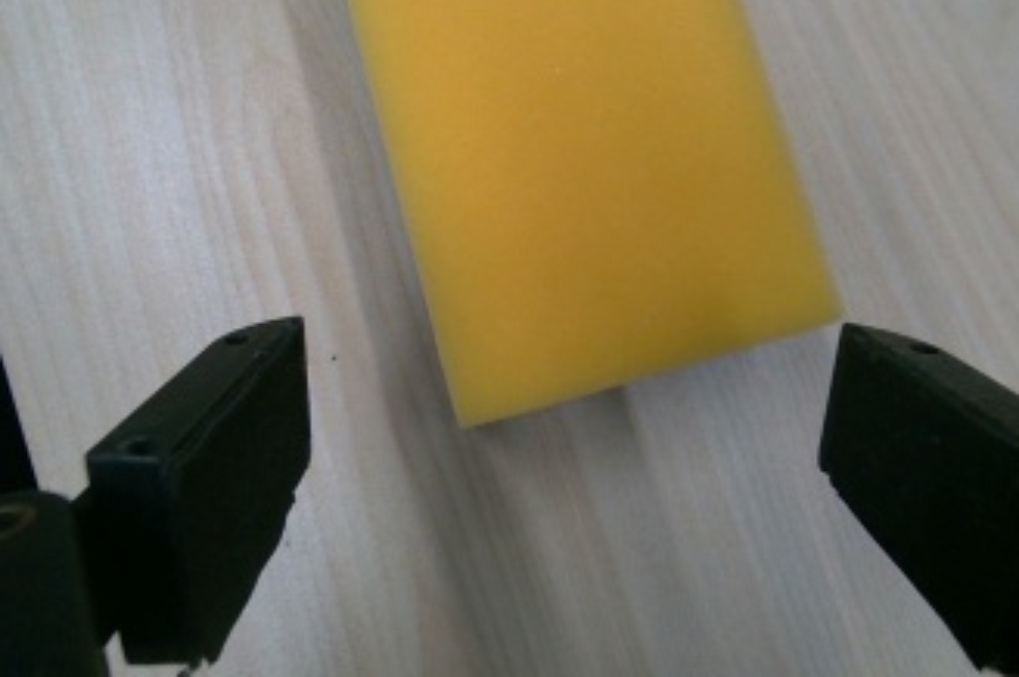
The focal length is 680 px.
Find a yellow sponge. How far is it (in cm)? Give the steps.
Location: (613, 231)
Edges: (395, 181), (765, 85)
Apparent span = √((765 − 395)² + (181 − 85)²) = 382 px
Actual span ≈ 6.9 cm
Distance = focal length × actual span ÷ apparent span = 680 × 6.9 ÷ 382 = 12.3 cm
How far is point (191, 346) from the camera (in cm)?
14.3
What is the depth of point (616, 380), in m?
0.11
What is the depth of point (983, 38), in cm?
16.0
